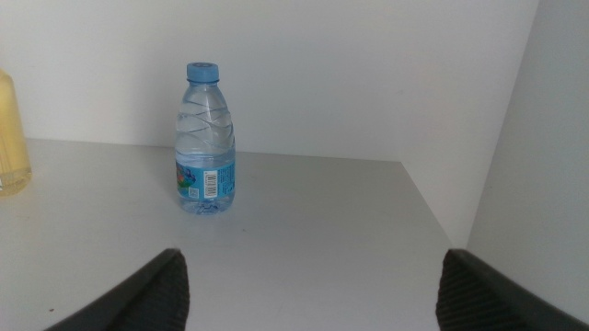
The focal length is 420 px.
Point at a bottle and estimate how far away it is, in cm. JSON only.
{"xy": [205, 141], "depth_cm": 46.0}
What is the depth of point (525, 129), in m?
0.59
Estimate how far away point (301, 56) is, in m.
0.61
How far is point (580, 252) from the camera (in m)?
0.48
